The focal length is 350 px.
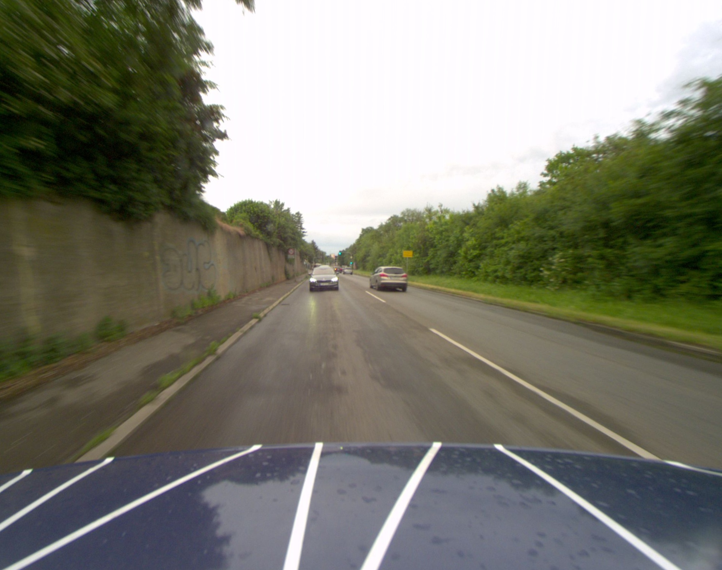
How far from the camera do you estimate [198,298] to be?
10881mm

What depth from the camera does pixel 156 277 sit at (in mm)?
8090

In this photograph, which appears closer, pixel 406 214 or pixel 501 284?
pixel 501 284

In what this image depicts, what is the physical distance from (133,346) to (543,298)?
52.3 feet

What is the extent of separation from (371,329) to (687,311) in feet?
30.2

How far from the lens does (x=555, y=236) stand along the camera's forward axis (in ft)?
58.6

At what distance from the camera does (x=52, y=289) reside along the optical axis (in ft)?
15.8

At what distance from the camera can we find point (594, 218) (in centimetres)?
1537

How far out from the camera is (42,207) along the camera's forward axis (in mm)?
4742

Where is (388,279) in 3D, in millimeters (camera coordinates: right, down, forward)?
(1304, -342, 19036)

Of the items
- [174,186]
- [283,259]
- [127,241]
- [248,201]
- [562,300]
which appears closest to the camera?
[127,241]

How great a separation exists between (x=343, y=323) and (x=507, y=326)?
179 inches

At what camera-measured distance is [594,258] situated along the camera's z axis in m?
16.2

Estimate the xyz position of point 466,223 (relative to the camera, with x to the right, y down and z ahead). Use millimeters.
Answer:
(8712, -5329, 30864)

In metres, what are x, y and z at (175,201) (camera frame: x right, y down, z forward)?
(-5.23, -2.33, 9.12)

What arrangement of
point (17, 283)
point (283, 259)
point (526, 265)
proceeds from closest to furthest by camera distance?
point (17, 283) → point (526, 265) → point (283, 259)

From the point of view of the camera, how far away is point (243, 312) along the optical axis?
1153 centimetres

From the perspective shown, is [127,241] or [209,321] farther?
[209,321]

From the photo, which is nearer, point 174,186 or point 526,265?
point 174,186

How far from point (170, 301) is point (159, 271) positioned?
975 millimetres

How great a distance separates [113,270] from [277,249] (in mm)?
25358

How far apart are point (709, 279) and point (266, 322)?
42.6ft

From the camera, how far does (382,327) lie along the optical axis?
936 cm
